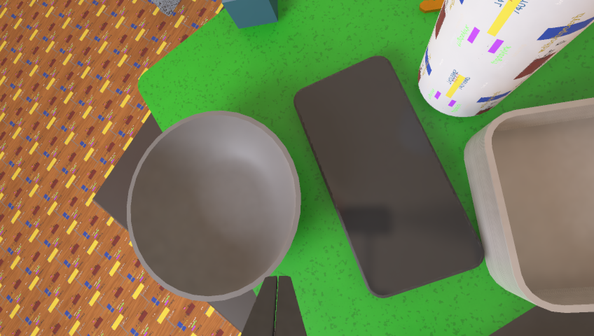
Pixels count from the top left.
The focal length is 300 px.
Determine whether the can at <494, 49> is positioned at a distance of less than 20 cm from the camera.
Yes

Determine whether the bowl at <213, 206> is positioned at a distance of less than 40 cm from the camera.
Yes

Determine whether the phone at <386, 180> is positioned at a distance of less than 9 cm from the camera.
No

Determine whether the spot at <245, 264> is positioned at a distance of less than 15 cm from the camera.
No

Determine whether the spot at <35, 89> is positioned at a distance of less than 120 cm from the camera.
No

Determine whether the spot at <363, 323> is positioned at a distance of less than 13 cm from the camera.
No

